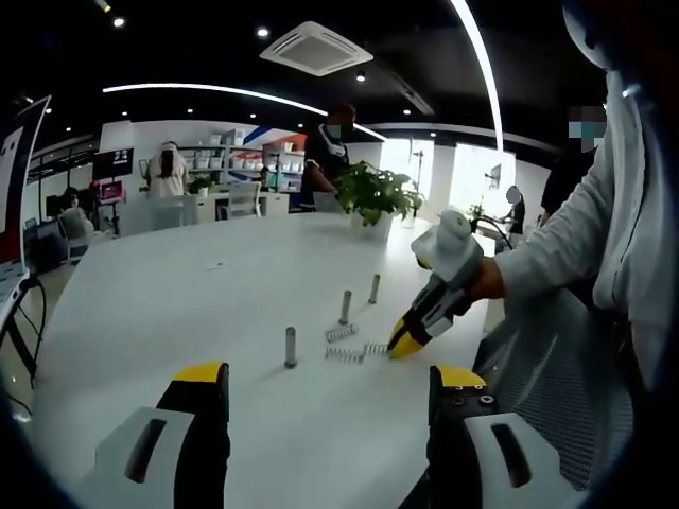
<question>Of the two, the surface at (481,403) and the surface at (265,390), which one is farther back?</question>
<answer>the surface at (265,390)</answer>
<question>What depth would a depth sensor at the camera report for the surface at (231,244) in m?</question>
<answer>0.72 meters</answer>
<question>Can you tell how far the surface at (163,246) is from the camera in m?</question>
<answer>0.63 meters</answer>
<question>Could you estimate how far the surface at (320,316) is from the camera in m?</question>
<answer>0.38 meters</answer>
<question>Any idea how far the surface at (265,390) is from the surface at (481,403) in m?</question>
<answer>0.23 meters</answer>
